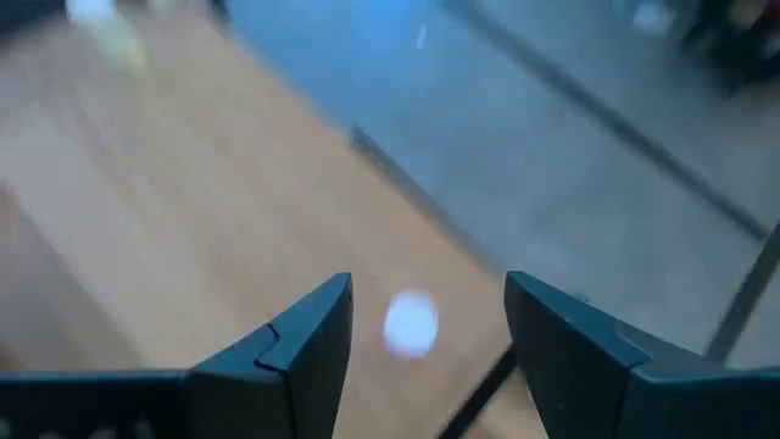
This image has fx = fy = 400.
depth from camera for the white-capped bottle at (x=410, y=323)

26.4 centimetres

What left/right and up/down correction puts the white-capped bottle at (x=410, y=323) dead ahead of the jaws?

0.3 centimetres left, 10.2 centimetres down

